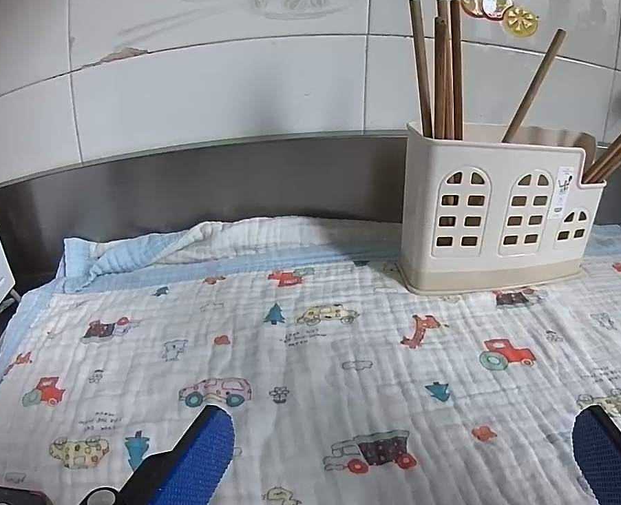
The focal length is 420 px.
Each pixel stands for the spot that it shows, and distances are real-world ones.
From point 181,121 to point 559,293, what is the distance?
0.425 meters

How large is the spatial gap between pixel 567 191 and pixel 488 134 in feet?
0.295

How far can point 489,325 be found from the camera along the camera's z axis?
321mm

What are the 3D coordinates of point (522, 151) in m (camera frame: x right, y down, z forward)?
(0.163, -0.084, 0.298)

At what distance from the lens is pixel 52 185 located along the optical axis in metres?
0.427

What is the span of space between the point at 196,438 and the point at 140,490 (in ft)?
0.075

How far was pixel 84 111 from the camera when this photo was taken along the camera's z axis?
1.358 ft

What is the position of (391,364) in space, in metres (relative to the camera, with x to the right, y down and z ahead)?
(0.056, 0.080, 0.290)

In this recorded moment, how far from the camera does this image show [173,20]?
37.9 centimetres

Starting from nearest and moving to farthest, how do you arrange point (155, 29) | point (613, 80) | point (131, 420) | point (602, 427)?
point (602, 427) < point (131, 420) < point (155, 29) < point (613, 80)

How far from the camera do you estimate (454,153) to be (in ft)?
0.992

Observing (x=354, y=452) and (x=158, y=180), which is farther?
(x=158, y=180)

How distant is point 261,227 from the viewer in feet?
1.430

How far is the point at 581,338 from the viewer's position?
0.290 meters

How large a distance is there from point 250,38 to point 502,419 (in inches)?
16.16

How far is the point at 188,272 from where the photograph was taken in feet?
1.384

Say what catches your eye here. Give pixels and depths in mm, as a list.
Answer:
- cream utensil holder [493,215]: 329 mm
- printed cloth [398,367]: 288 mm

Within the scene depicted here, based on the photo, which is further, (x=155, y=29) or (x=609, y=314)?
(x=155, y=29)
